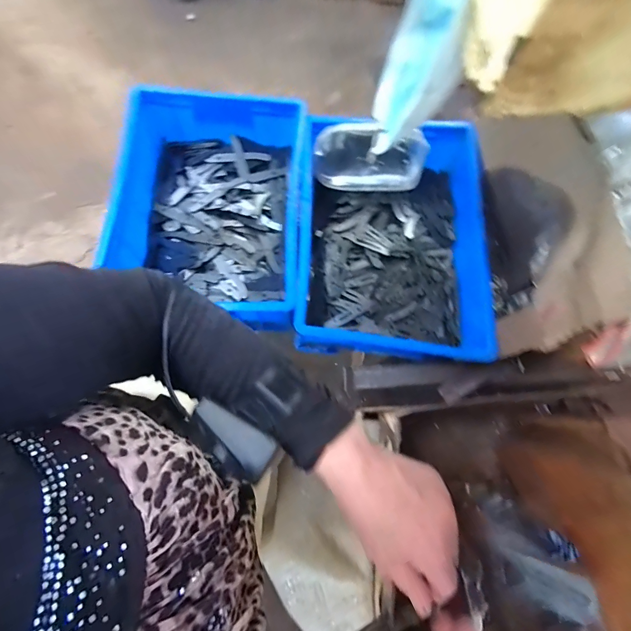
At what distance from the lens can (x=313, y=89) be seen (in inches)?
58.47

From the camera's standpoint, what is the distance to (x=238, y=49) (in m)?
1.58

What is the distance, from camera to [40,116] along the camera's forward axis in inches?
56.29

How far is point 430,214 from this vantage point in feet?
2.13

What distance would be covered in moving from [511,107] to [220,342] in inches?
12.08

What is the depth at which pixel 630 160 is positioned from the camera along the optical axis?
13.90 inches

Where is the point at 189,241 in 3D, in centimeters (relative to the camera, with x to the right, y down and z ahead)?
(-23.1, -13.5, 63.6)

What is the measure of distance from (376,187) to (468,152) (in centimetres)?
17.0

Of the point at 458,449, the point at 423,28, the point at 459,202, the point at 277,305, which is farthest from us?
the point at 459,202

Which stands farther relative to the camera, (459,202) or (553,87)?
(459,202)

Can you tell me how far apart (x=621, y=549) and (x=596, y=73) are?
441 millimetres

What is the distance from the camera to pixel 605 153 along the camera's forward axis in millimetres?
361

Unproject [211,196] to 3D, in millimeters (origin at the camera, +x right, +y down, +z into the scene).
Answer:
(-197, -225, 656)

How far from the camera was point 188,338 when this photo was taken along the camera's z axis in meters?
0.27

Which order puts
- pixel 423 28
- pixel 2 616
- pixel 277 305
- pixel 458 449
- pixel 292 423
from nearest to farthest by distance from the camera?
pixel 2 616 → pixel 292 423 → pixel 423 28 → pixel 277 305 → pixel 458 449

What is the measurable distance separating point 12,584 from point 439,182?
2.648 feet

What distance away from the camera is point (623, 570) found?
351 mm

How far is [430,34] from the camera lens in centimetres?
33.2

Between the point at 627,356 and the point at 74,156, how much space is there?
188.8 cm

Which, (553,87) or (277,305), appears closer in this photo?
(553,87)

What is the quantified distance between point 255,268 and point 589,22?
19.96 inches

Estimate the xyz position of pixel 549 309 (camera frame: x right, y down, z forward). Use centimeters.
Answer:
(28.1, -0.7, 41.6)
